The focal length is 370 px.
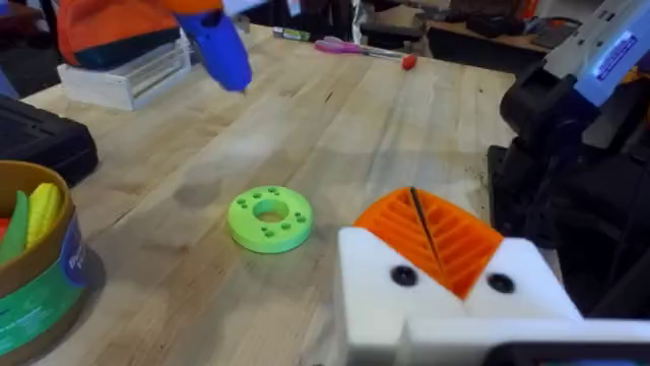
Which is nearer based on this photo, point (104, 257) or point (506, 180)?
point (104, 257)

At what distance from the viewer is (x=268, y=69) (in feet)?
2.477

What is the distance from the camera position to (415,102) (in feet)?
2.269

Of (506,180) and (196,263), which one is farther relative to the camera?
(506,180)

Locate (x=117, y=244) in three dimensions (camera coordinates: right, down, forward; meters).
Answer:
(-0.199, 0.056, 0.360)

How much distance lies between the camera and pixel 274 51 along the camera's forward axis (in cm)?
84.2

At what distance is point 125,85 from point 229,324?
416 mm

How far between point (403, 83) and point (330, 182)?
38.4cm

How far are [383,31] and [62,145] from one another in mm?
1222

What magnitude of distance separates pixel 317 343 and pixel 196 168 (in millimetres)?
274

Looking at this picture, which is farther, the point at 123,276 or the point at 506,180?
the point at 506,180

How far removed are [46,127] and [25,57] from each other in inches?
129.99

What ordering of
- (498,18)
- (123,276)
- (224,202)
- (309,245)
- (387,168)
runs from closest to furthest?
(123,276)
(309,245)
(224,202)
(387,168)
(498,18)

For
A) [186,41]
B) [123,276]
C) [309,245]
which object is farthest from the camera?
[186,41]

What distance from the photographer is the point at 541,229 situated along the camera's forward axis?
1.355 feet

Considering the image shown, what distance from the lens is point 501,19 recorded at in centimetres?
155.5

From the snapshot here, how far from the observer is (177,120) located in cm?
55.9

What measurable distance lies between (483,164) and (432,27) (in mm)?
1276

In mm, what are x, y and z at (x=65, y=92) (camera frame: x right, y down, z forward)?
(-402, -148, 578)

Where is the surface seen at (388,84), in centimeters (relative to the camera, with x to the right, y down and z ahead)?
(13.3, -20.4, 74.3)

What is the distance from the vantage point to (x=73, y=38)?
1.677ft

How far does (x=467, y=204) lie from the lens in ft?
1.503

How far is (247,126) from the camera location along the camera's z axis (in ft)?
1.847
